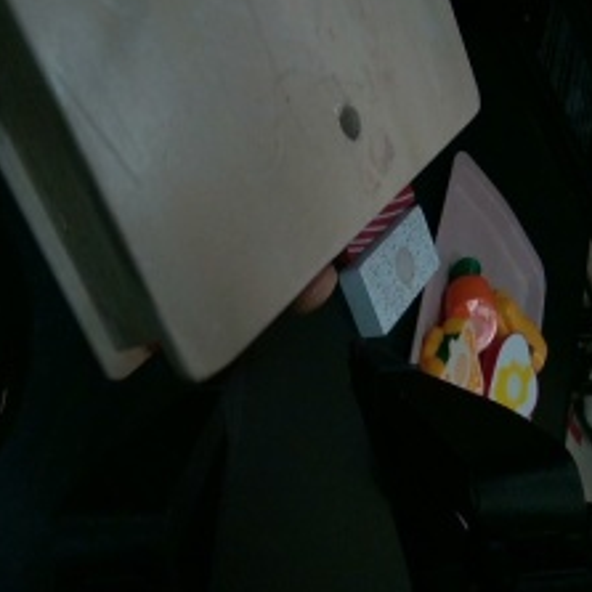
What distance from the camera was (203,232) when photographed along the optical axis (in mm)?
96

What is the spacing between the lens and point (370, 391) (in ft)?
0.415

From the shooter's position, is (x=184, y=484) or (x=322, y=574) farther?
(x=322, y=574)

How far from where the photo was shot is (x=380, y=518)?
26.0 centimetres

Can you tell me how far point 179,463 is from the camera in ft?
0.265

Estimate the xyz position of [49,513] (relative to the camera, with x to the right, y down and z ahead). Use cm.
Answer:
(-9.9, 6.5, 16.0)

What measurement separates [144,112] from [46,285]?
0.108 metres

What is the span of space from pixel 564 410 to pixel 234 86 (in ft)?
1.418

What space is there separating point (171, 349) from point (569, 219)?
49.8cm

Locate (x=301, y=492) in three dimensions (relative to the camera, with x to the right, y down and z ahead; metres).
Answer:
(0.003, 0.082, 0.229)

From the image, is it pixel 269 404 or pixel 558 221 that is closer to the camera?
pixel 269 404

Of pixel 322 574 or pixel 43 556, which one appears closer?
pixel 43 556

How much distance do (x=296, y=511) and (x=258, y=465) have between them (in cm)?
3.1

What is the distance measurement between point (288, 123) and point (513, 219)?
1.068 feet

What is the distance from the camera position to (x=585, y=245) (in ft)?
1.567

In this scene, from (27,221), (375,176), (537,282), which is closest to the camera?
(375,176)

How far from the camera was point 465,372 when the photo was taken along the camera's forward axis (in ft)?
0.920

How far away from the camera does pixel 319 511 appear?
0.234 m

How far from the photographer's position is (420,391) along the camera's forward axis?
104 mm

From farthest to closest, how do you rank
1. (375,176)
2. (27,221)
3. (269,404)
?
(269,404) → (27,221) → (375,176)

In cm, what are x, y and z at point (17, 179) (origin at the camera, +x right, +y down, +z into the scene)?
(-11.3, -3.6, 16.3)

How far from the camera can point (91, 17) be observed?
85mm

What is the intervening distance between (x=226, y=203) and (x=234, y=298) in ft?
0.057
